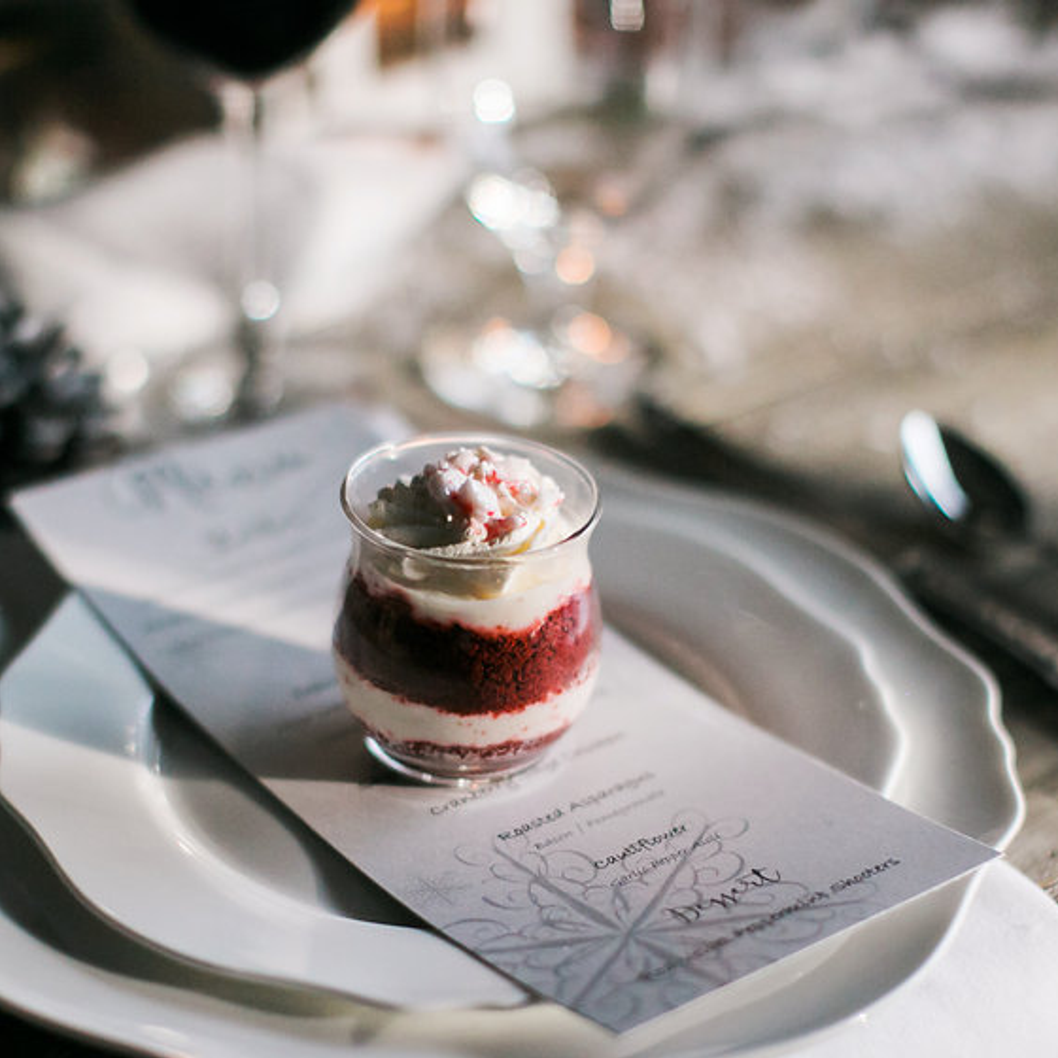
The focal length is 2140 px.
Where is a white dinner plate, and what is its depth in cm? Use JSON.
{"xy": [348, 1038], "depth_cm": 43.5}
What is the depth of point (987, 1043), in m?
0.47
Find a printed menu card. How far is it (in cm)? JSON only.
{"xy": [531, 849], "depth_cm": 49.2}
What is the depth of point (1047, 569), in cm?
64.8
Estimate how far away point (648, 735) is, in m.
0.53
